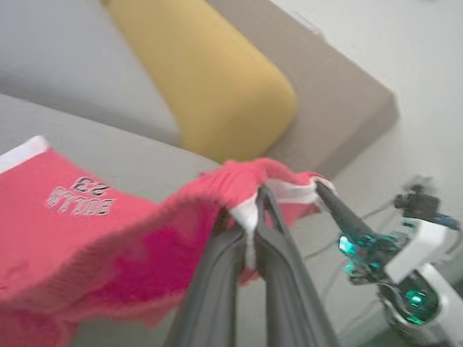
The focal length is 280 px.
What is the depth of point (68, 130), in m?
0.448
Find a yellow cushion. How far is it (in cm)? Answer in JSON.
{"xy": [226, 90], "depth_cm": 85.6}
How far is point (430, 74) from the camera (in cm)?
112.0
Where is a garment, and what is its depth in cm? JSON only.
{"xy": [31, 251], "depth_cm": 23.4}
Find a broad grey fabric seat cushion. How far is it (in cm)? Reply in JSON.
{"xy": [12, 32], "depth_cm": 60.1}
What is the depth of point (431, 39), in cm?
113.3
